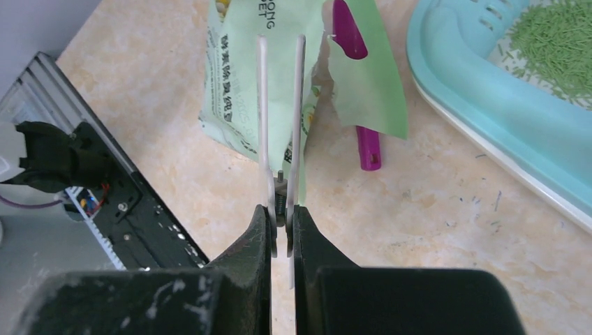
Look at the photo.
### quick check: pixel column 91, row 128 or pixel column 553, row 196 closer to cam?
Pixel column 553, row 196.

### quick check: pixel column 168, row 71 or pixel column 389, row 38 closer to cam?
Pixel column 389, row 38.

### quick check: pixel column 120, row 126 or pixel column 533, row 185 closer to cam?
Pixel column 533, row 185.

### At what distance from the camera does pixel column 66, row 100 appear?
22.6 inches.

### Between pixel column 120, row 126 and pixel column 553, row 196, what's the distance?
23.9 inches.

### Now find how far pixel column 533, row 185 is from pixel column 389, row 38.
10.1 inches.

